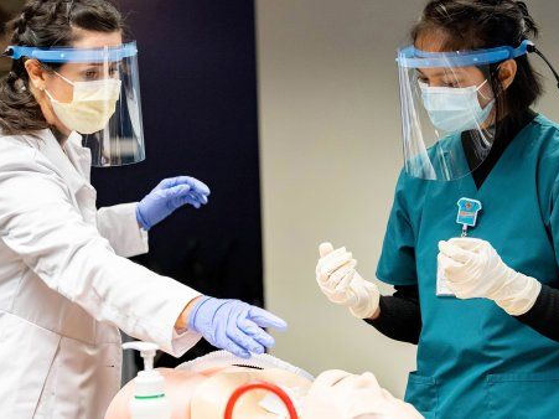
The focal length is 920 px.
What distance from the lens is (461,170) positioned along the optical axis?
178 cm

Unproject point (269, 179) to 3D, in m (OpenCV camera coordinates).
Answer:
(-0.04, -0.12, 3.80)

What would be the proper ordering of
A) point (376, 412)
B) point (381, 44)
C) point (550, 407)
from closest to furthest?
1. point (376, 412)
2. point (550, 407)
3. point (381, 44)

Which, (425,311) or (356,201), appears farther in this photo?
(356,201)

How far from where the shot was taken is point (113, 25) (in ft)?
5.99

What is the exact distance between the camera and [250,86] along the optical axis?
12.9 ft

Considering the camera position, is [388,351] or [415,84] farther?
[388,351]

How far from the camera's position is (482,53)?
1672 mm

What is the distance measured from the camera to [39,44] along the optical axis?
70.4 inches

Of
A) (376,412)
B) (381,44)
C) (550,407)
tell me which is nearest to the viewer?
(376,412)

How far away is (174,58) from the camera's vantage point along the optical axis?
153 inches

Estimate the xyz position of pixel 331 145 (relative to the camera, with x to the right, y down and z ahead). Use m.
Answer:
(0.21, -0.26, 3.72)

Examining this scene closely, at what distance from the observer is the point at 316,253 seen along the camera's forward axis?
12.3ft

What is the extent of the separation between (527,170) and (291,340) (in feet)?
7.42

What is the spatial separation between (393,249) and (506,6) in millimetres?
533

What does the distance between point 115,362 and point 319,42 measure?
2.14 metres

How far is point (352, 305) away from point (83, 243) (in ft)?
1.83

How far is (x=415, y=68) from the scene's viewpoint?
5.73 feet

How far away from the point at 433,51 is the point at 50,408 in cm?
97

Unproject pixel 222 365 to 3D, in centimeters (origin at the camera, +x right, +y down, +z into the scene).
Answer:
(-10, 27, 159)

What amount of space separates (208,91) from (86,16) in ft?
7.05

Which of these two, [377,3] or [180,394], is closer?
[180,394]

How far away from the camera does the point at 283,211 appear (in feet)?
12.5
